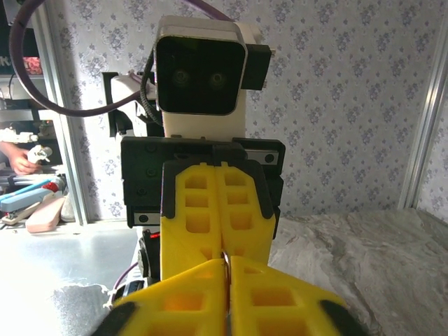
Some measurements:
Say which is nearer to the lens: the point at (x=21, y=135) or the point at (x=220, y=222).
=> the point at (x=220, y=222)
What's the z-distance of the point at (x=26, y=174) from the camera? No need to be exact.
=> ~108 cm
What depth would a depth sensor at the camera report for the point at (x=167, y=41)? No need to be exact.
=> ~12 cm
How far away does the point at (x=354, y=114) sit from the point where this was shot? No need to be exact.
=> ~80 cm
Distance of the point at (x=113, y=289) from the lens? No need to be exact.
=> ~54 cm
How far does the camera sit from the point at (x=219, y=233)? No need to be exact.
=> ~11 cm
